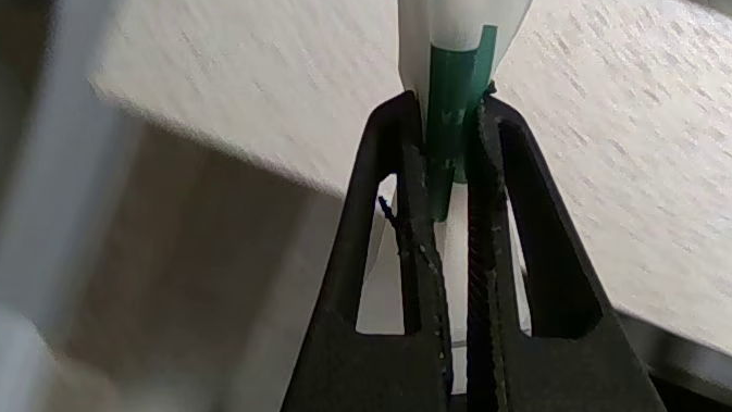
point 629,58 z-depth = 279 mm
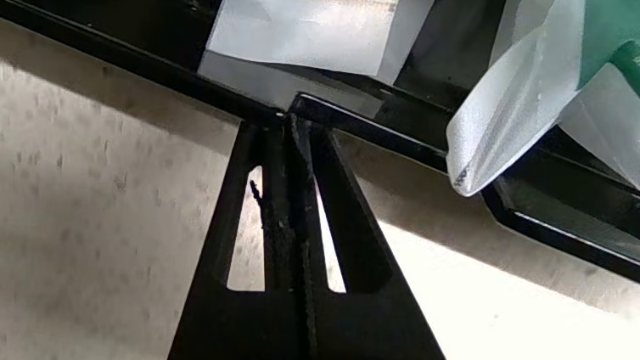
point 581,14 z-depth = 93 mm
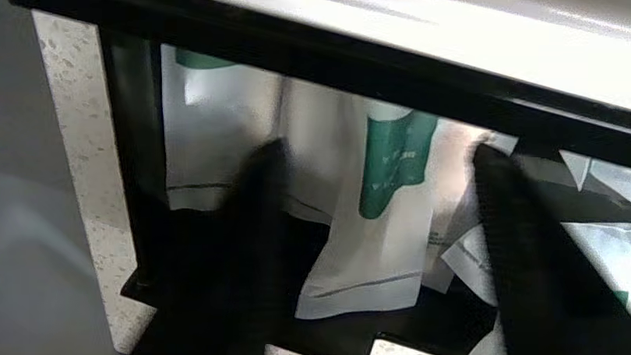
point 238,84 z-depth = 145 mm
